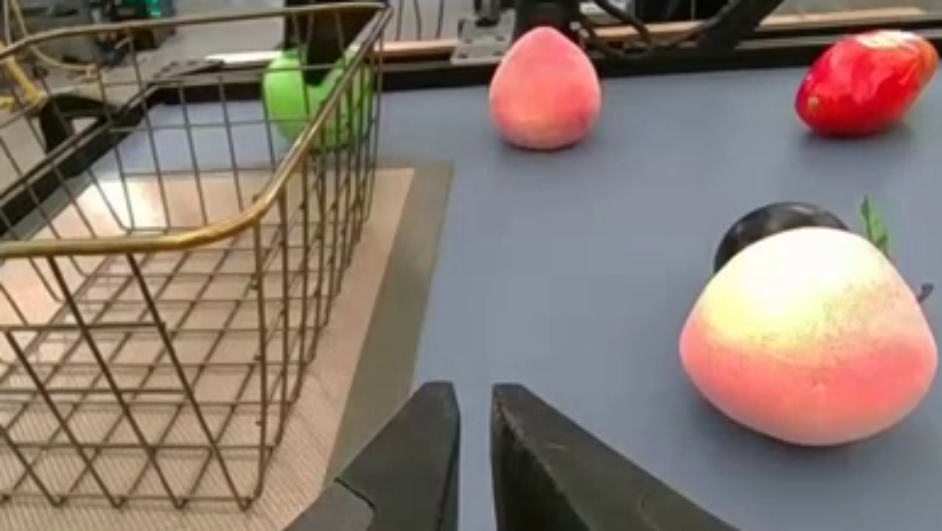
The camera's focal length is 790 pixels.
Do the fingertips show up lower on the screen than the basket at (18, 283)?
Yes.
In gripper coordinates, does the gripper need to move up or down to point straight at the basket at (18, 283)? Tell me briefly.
It's down in the gripper's frame.
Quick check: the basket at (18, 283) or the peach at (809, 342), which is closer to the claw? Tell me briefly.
Nearer: the peach
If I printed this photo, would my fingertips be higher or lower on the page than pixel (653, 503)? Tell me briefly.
The fingertips are higher in the photo.
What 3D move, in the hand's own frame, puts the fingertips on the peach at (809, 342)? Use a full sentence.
It's 0.126 m to the right, 0.049 m down and 0.145 m forward in the gripper's frame.
